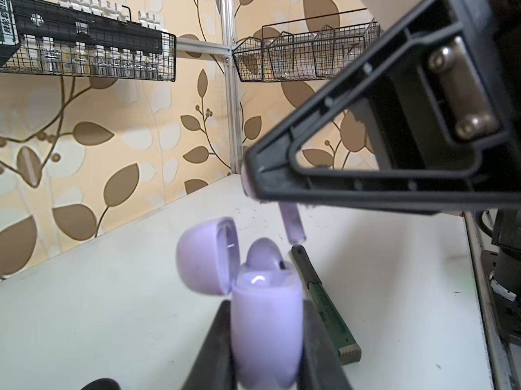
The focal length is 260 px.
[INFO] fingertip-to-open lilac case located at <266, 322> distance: 0.033 m
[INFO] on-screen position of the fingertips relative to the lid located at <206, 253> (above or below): below
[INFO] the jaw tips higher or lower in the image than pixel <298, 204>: lower
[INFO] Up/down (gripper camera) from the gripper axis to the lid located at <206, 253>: up
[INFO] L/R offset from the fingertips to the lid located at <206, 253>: 0.017 m to the left
